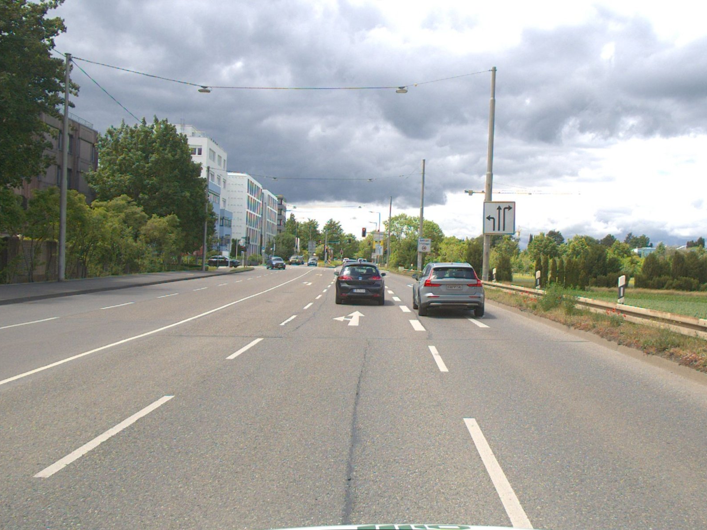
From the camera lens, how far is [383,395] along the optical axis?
8201 millimetres

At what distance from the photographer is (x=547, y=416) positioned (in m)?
7.09

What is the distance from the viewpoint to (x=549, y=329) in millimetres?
16424

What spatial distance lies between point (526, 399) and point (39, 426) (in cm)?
505

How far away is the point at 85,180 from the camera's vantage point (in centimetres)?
6247

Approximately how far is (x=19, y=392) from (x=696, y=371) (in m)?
8.55

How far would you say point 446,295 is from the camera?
1901 centimetres

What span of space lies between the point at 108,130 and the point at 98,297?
40.8 metres

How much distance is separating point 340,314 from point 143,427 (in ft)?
46.2

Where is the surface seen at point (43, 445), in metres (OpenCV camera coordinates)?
(-2.54, 1.41, 5.93)

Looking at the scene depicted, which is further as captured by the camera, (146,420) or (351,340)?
(351,340)

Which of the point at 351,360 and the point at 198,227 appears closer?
the point at 351,360

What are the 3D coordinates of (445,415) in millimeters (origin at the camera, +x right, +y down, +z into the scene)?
(934, 1459, 7233)

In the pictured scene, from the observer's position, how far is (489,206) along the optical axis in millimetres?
33588

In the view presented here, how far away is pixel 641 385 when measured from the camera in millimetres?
8915

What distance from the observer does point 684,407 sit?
7.57 meters

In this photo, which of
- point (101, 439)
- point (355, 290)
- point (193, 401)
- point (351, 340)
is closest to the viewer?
point (101, 439)

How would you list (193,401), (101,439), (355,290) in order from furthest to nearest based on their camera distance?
(355,290) > (193,401) > (101,439)

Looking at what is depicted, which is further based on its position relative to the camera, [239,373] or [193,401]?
[239,373]

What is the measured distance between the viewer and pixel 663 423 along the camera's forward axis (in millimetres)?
6775

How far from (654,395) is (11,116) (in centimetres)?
2955

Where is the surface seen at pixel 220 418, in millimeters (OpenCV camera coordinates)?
(-1285, 1418, 6950)

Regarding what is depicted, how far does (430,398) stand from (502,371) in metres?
2.42
